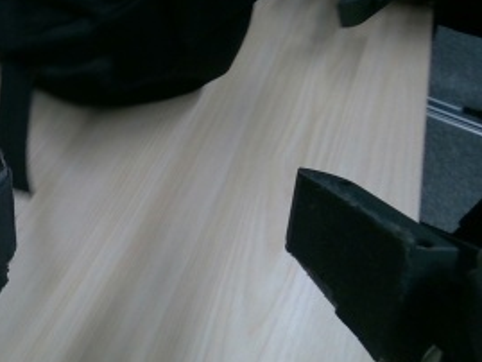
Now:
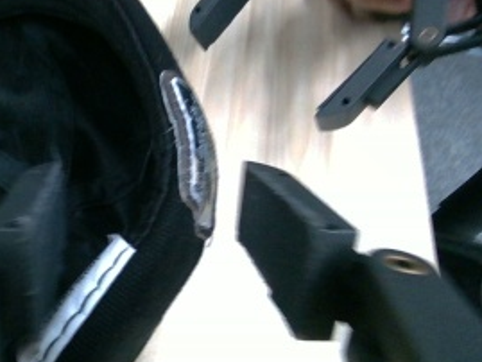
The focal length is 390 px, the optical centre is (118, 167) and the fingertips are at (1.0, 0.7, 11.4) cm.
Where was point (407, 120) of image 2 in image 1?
[423, 67]
